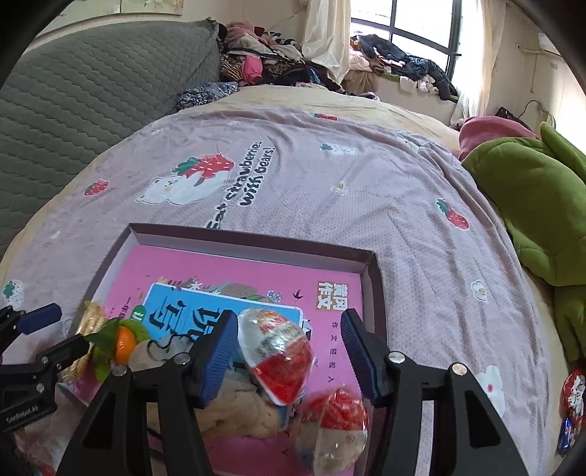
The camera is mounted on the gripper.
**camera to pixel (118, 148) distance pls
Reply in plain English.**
18.1 inches or so.

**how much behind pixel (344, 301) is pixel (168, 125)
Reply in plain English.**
The gap is 13.1 inches.

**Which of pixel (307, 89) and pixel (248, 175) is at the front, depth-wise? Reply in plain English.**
Pixel (248, 175) is closest.

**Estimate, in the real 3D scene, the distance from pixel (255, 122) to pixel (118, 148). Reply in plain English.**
About 16.6 inches.

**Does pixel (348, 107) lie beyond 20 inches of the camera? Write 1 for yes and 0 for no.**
1

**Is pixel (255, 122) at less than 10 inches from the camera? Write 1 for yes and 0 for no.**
0

